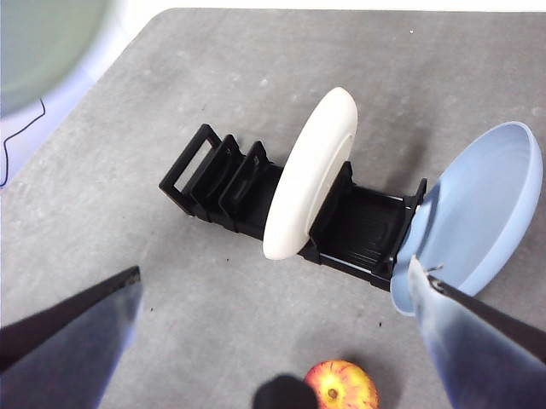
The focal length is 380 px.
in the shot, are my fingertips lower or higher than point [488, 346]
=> Higher.
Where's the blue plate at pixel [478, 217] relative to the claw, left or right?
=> Right.
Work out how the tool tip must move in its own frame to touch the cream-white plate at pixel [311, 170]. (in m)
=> 0.028 m to the right / 0.022 m down / 0.205 m forward.
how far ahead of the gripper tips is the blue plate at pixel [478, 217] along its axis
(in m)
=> About 0.211 m.
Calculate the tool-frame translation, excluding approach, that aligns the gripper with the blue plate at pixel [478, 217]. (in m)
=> 0.183 m to the right / 0.069 m down.
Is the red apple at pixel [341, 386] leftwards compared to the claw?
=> No.
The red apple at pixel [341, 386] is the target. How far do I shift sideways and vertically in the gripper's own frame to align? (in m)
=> 0.055 m to the right / 0.204 m down.
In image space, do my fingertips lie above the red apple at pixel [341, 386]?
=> Yes.
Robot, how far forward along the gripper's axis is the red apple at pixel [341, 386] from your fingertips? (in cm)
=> About 14.6 cm.
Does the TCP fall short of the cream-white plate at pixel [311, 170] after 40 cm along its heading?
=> No.
